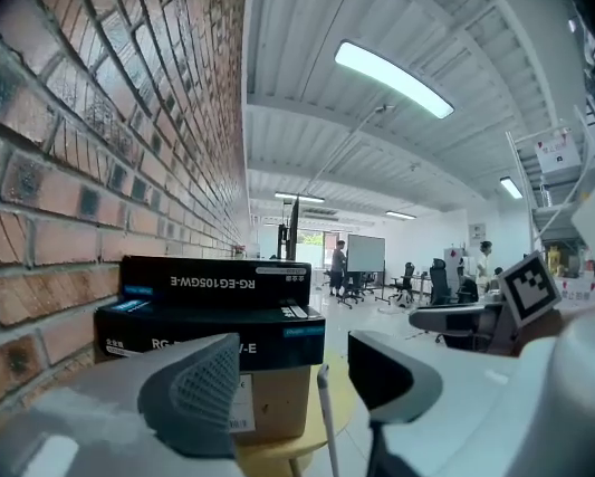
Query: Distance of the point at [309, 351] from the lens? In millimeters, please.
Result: About 220 mm.
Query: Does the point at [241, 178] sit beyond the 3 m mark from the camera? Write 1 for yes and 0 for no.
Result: 0
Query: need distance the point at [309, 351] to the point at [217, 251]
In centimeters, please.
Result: The distance is about 101.7 cm.
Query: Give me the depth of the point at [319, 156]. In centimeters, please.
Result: It's 286.1 cm away.
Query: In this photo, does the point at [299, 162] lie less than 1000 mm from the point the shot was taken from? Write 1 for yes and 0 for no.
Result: 0
